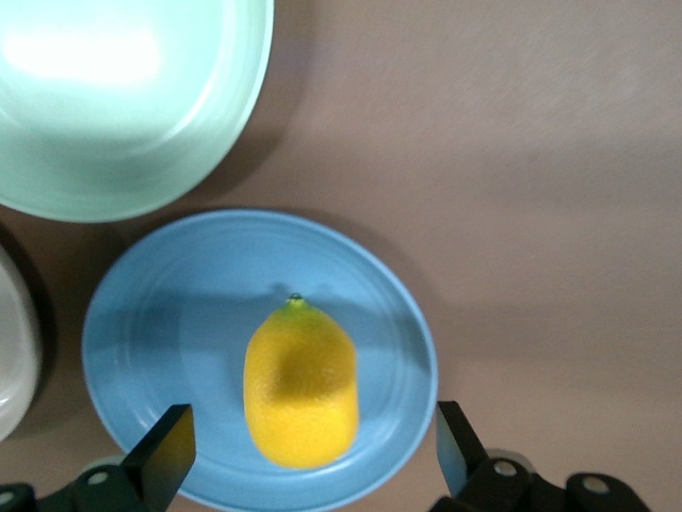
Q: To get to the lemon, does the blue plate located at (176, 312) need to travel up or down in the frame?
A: down
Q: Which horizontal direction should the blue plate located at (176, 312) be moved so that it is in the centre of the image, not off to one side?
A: right
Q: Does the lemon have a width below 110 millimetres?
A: yes
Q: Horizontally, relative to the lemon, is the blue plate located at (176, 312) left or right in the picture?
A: left
